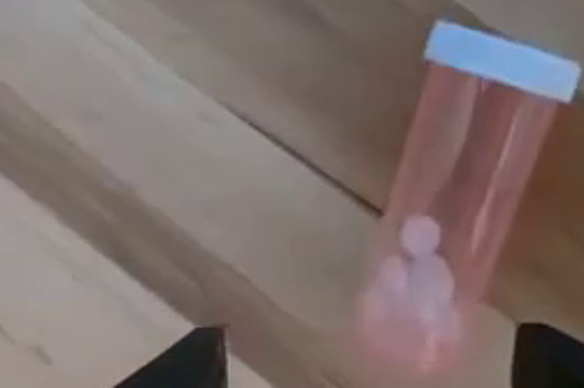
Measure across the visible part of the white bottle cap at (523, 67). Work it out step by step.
Actual size: about 2.7 cm
Edges: (429, 38), (575, 84)
Size in the image = sqrt((575 - 429)^2 + (84 - 38)^2) = 153 px
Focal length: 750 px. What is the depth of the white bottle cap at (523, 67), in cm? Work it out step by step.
Distance = focal length * actual size / size in the image = 750 * 2.7 / 153 = 13.2 cm
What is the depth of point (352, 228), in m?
0.155
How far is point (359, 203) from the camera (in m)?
0.154
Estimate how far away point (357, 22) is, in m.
0.148
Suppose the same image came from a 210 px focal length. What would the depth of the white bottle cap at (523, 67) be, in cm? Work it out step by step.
Distance = focal length * actual size / size in the image = 210 * 2.7 / 153 = 3.7 cm
